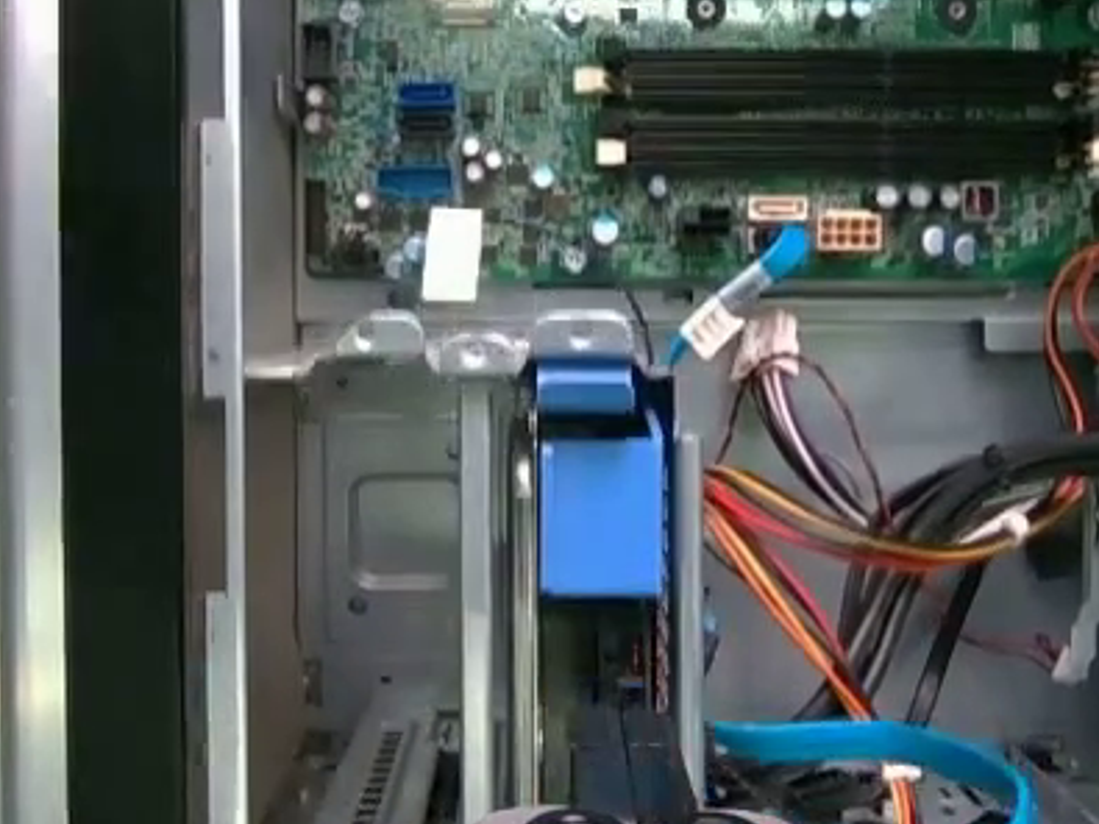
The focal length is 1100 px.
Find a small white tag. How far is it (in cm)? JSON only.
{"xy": [454, 229], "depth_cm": 26.9}
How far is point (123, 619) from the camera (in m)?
0.17
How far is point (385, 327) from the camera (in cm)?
18.5
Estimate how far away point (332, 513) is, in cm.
34.1
